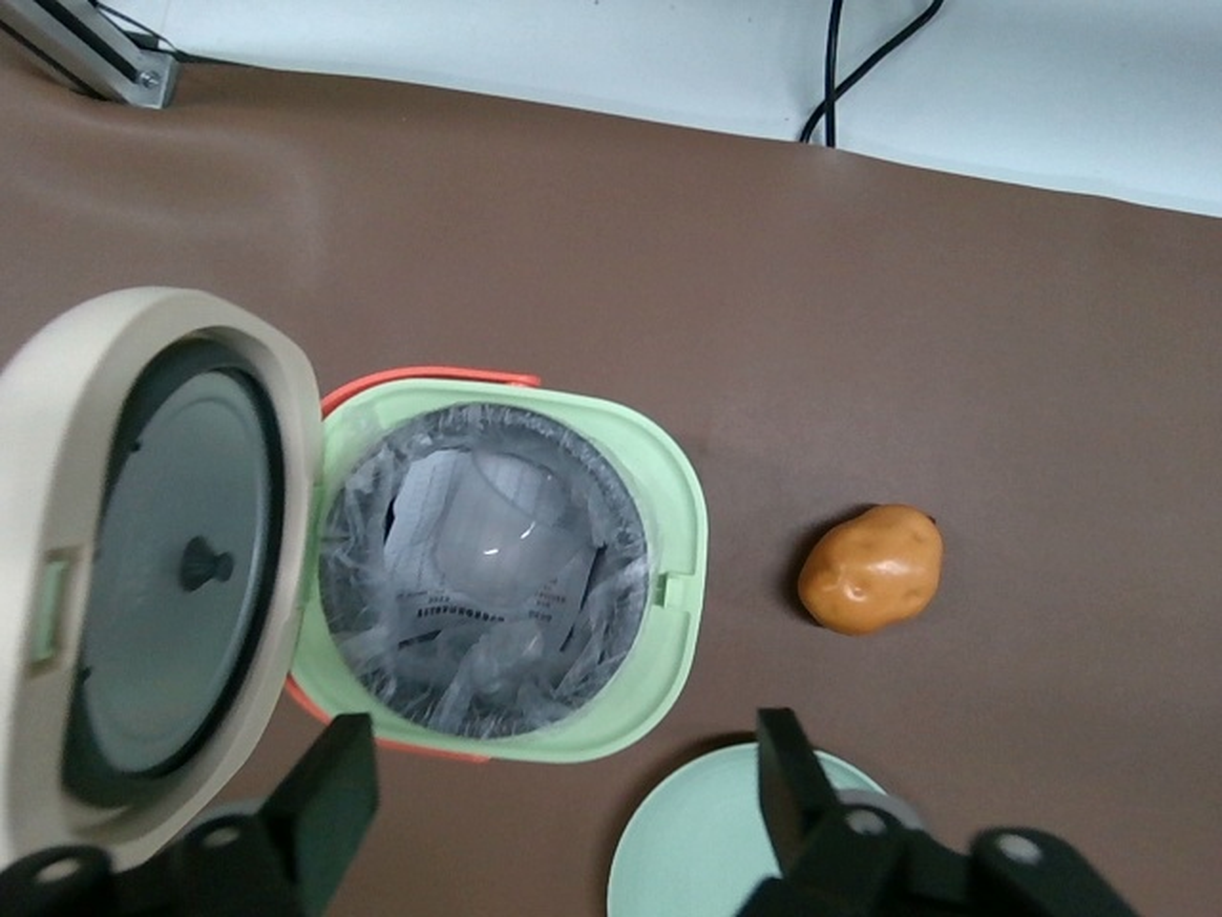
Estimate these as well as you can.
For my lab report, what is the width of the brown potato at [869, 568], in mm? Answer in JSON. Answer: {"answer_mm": 92}
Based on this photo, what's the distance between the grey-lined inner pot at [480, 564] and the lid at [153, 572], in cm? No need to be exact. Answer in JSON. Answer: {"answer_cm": 12}
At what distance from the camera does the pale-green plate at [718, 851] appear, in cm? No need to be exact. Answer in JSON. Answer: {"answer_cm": 46}
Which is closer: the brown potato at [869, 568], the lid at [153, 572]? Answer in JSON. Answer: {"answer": "lid"}
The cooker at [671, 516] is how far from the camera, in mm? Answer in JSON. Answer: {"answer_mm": 307}
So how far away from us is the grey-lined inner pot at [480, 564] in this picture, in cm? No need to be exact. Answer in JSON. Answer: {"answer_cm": 31}
